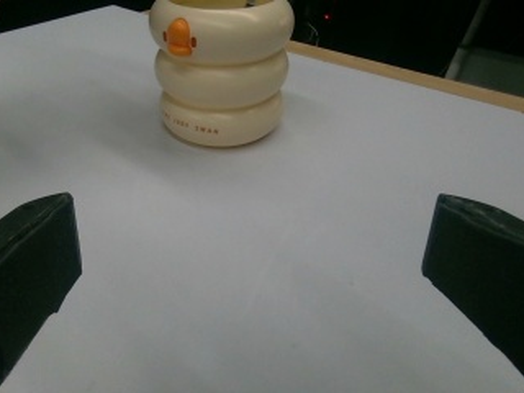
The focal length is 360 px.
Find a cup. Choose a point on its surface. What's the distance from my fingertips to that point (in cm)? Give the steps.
Where the fingertips would meet: at (250, 216), depth ≈ 11.2 cm
Cup: at (225, 81), depth ≈ 23.7 cm
Ahead = object depth - fingertip depth = 23.7 - 11.2 = 12.5 cm
Right of the fingertips ≈ -0.7 cm
Down from the fingertips ≈ -8.3 cm
Straight-line distance = √(ahead² + right² + down²) = √(12.5² + (-0.7)² + (-8.3)²) = 15.0 cm
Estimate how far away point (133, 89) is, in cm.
35.8
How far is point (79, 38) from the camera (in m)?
0.472
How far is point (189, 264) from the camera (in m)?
0.194
